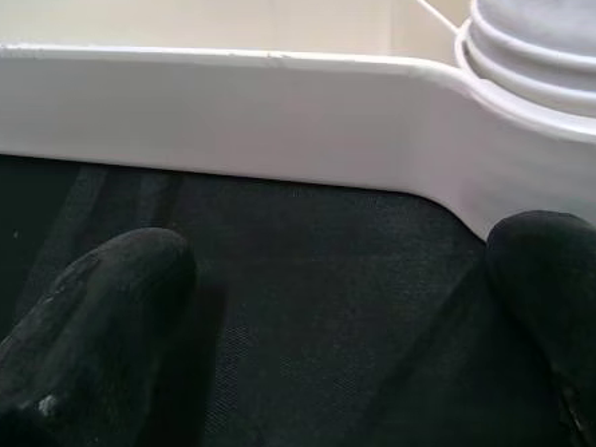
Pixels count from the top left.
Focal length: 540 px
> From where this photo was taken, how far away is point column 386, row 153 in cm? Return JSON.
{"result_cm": 11.2}
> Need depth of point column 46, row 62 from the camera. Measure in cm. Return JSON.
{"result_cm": 11.6}
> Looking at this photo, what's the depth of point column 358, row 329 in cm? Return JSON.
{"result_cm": 10.2}
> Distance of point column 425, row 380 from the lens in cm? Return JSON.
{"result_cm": 9.3}
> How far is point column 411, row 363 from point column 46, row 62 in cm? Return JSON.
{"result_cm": 9.8}
